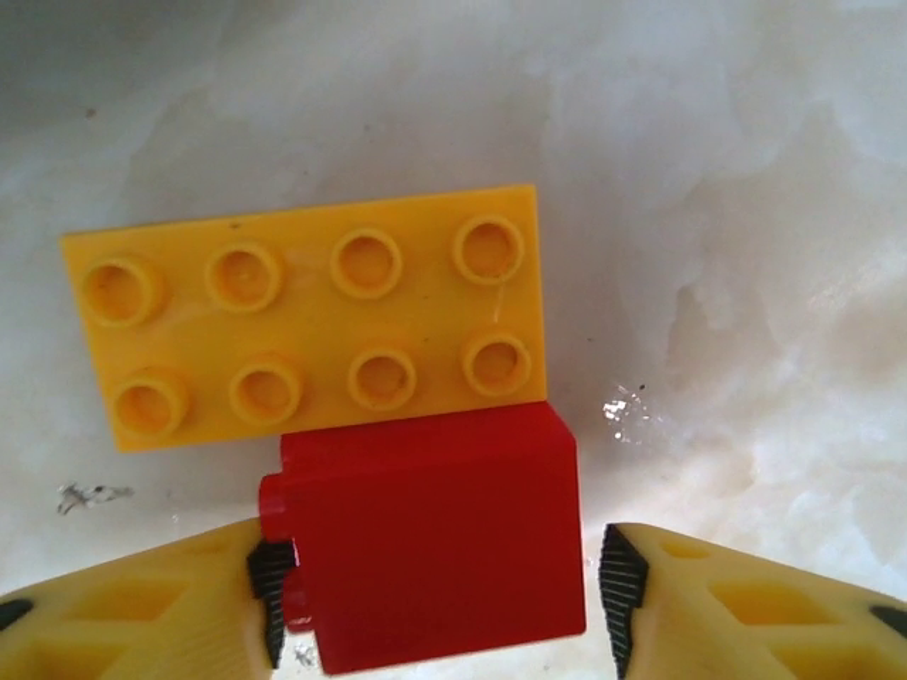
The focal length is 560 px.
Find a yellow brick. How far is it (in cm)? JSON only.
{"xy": [305, 333], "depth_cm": 7.6}
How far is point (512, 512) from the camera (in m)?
0.074
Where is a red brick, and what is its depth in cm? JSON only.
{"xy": [432, 539], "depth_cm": 7.3}
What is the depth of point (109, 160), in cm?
8.7
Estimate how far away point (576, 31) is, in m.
0.088
